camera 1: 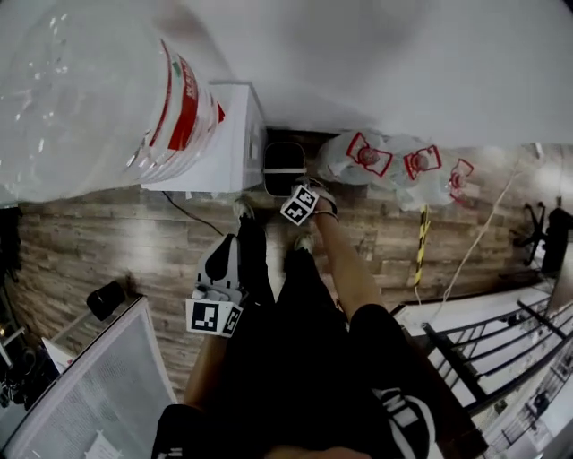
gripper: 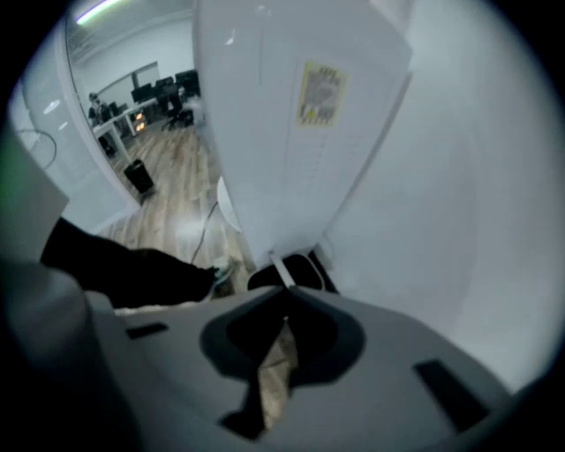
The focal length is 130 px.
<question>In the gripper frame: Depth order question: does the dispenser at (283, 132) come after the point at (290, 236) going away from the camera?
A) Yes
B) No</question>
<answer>B</answer>
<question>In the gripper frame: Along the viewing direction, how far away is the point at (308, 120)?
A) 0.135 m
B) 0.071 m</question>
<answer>A</answer>
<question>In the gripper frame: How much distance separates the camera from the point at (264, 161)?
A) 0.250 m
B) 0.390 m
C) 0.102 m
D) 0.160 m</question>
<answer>D</answer>
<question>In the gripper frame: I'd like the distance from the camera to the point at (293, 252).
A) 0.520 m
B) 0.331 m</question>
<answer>A</answer>
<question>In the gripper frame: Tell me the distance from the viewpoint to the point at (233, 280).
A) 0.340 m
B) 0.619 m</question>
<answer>B</answer>
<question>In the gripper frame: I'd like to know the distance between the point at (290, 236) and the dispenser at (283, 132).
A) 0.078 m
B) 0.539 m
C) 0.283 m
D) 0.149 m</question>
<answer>C</answer>
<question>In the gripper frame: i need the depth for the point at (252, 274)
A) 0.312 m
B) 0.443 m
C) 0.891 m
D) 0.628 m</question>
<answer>B</answer>
